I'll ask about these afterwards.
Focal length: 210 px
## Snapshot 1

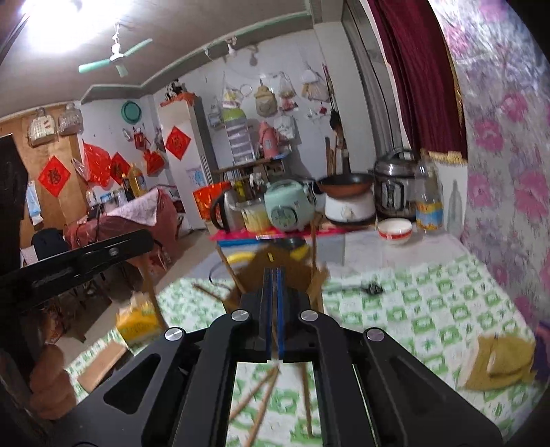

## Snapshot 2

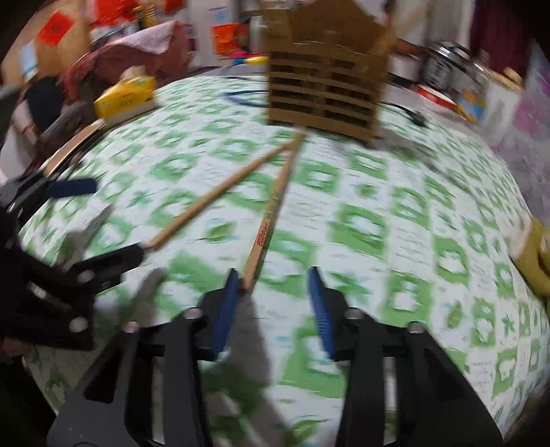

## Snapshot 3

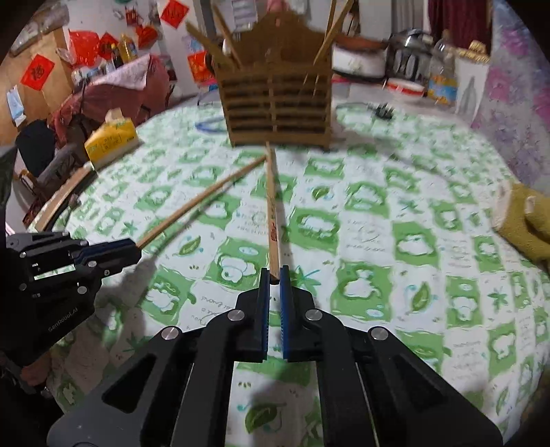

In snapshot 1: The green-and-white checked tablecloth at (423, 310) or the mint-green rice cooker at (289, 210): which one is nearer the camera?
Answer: The green-and-white checked tablecloth.
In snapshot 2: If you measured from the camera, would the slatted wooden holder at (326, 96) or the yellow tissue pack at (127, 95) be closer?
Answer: The slatted wooden holder.
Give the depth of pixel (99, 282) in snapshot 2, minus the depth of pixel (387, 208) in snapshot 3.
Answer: -10.1 cm.
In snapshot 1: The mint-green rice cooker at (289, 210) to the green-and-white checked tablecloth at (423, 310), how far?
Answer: Around 64.1 cm.
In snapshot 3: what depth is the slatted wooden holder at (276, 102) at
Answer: Around 23.3 cm.
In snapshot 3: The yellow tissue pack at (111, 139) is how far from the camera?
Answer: Around 30.5 cm.
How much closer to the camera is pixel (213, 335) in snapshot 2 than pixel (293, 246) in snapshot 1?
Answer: 63.5 cm.
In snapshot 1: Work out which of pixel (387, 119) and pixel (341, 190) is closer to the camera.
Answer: Pixel (341, 190).
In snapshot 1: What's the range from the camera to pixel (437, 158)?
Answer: Around 64.9 cm.
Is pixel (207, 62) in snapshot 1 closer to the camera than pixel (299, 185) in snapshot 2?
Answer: No.
